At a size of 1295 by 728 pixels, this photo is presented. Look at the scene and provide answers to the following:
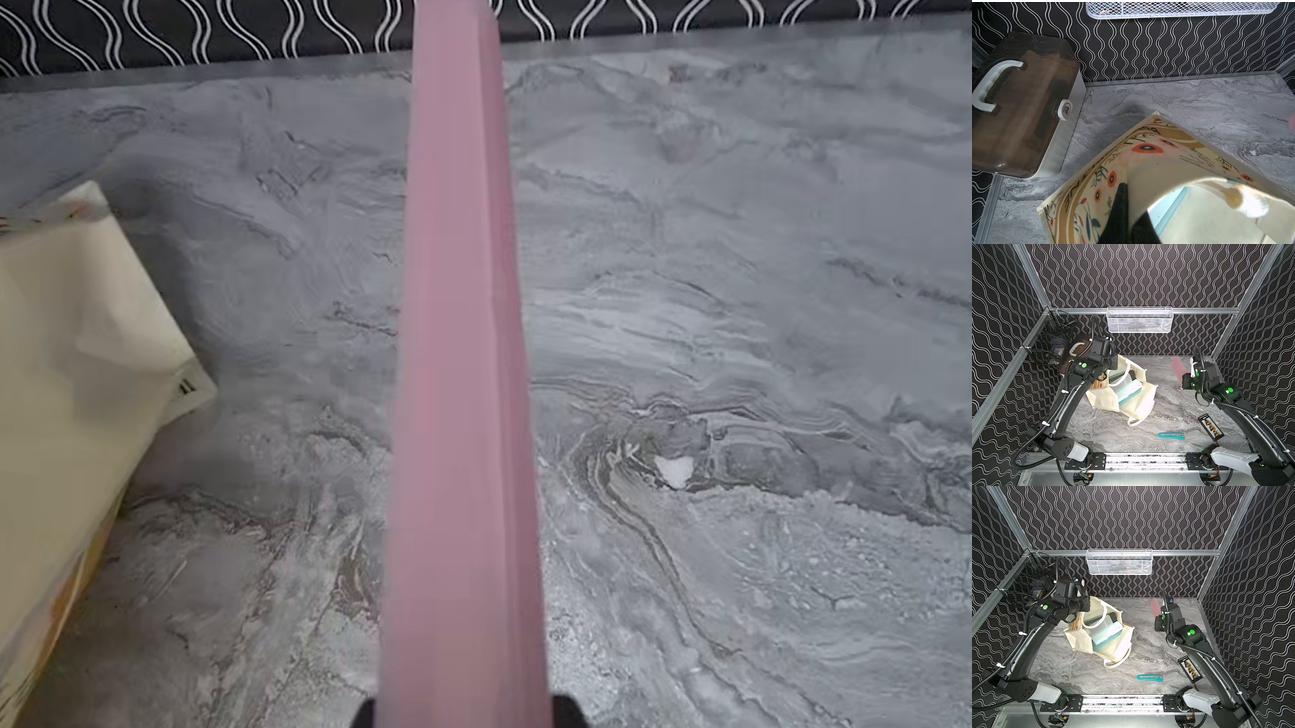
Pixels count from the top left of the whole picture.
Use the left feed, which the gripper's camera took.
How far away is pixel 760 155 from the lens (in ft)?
1.594

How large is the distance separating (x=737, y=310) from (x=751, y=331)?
0.016 meters

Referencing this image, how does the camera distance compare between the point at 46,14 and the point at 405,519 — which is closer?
the point at 405,519

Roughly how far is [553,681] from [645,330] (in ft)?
0.661

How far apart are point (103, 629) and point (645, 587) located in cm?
30.9

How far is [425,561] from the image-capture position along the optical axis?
8.6cm

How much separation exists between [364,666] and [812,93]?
47.0 centimetres

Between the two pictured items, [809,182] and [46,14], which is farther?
[46,14]

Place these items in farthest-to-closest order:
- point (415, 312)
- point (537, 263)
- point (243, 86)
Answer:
point (243, 86)
point (537, 263)
point (415, 312)

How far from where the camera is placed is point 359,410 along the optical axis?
43.8cm

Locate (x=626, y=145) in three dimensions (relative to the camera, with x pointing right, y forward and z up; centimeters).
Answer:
(10.1, 50.2, 14.9)

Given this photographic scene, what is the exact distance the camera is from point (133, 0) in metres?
0.568

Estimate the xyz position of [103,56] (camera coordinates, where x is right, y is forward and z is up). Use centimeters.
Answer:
(-34.3, 61.0, 25.6)

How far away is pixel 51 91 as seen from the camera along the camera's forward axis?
0.589 metres

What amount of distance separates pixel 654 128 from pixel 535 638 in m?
0.480

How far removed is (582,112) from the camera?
519 mm

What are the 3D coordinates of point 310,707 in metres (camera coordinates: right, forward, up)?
(-0.094, 0.373, -0.171)

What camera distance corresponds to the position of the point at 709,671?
36.0 centimetres

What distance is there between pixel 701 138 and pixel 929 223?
15.5cm

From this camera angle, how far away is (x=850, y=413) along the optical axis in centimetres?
40.6

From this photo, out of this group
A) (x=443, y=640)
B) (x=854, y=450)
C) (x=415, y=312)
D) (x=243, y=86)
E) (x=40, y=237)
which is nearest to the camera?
(x=443, y=640)

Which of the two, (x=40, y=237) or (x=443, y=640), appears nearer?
(x=443, y=640)

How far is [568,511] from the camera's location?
40.0 cm
